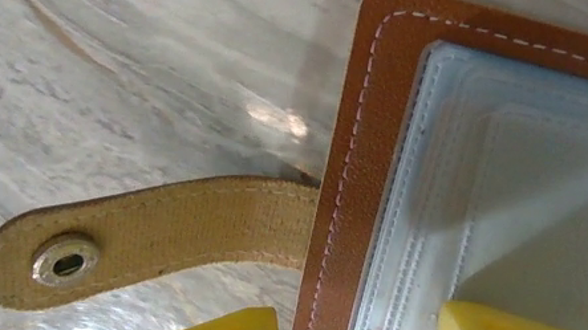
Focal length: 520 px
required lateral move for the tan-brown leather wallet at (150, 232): left
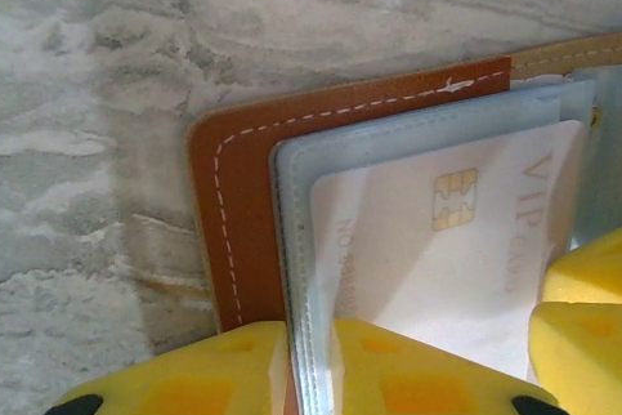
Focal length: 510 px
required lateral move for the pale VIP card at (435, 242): right
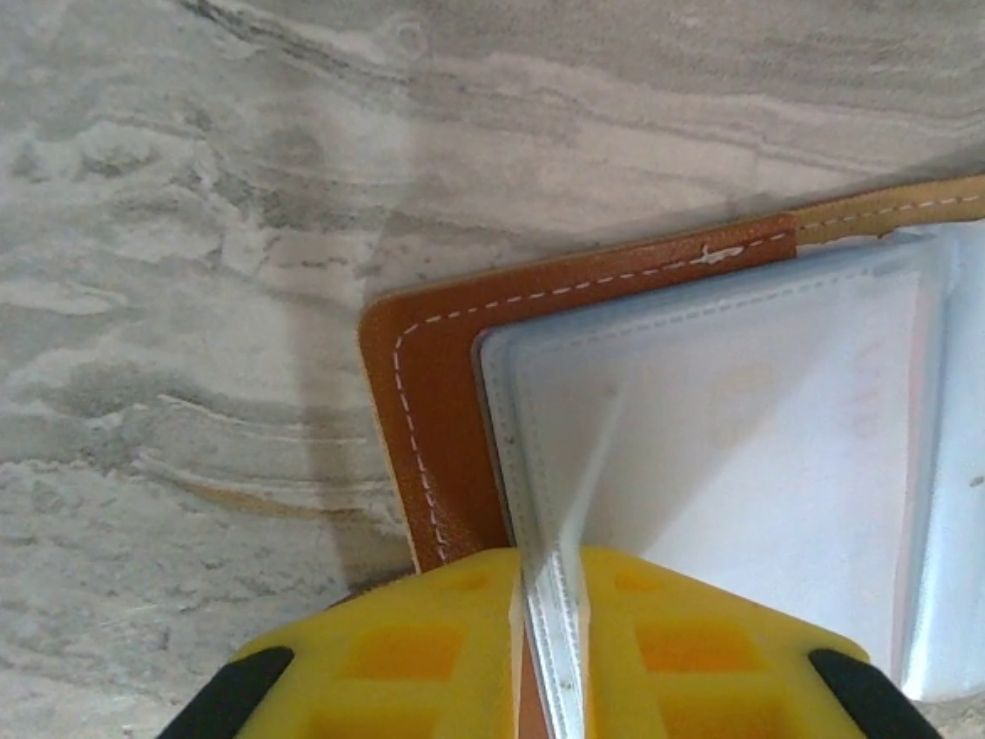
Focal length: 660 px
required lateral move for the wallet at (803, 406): right
